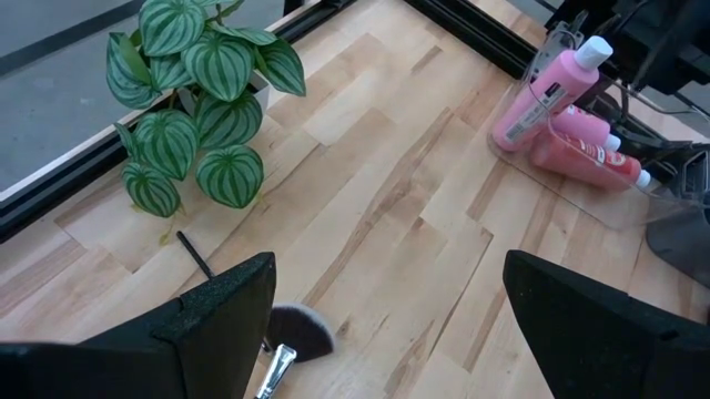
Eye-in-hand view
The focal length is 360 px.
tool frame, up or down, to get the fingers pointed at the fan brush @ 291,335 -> Down.
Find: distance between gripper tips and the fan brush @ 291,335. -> 23.9 centimetres.
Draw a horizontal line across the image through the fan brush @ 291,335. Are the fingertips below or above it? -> Above.
